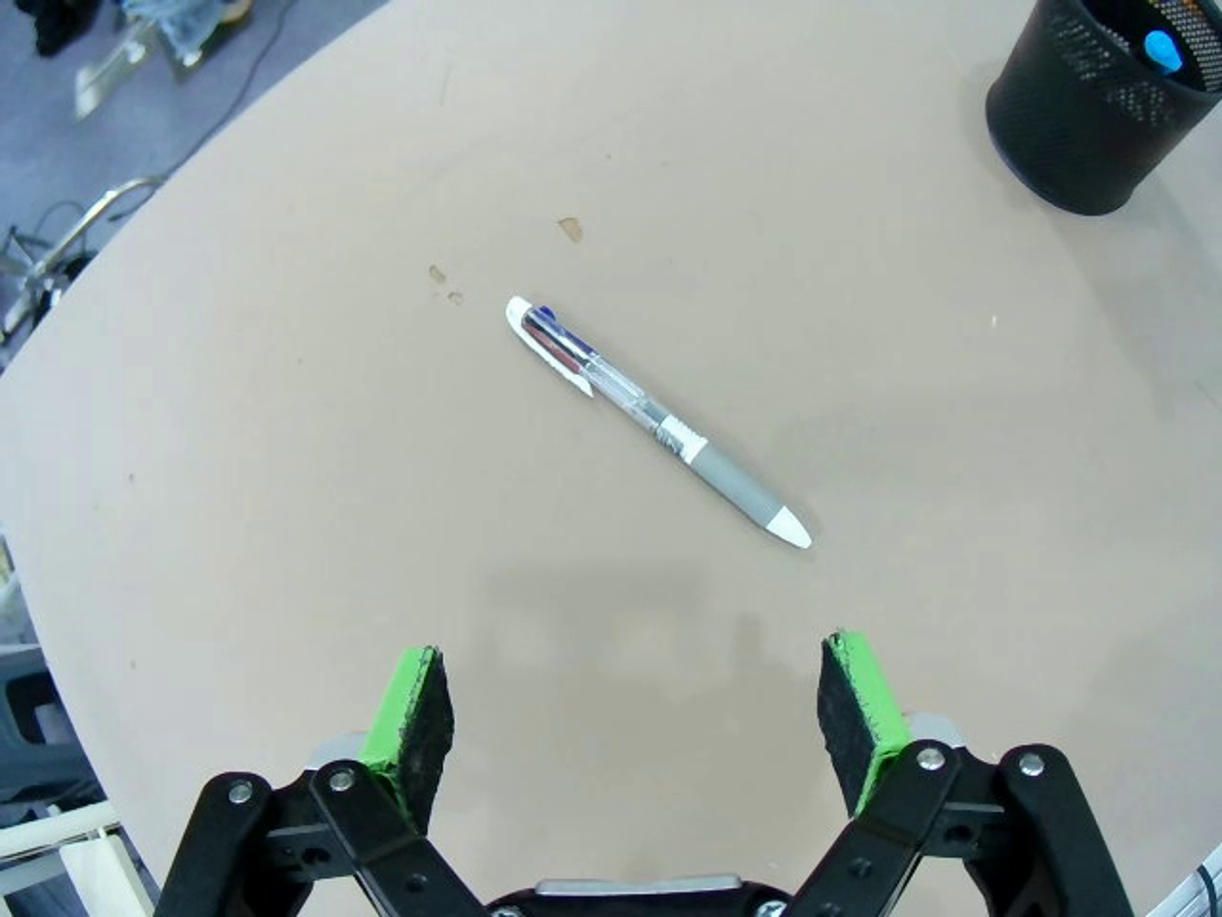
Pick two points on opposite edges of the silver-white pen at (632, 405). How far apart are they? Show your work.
Real size ≈ 14.1 cm
Opposite edges: (510, 304), (804, 548)
Size in the image = √((804 - 510)² + (548 - 304)²) = 382 px
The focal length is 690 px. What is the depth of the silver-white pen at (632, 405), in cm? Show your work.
Depth = focal length × real size / size in the image = 690 × 14.1 / 382 = 25.5 cm
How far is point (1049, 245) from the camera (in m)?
0.235
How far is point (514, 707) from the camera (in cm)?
24.7
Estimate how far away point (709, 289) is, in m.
0.254
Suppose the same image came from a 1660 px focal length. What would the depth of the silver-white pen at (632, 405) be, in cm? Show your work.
Depth = focal length × real size / size in the image = 1660 × 14.1 / 382 = 61.3 cm
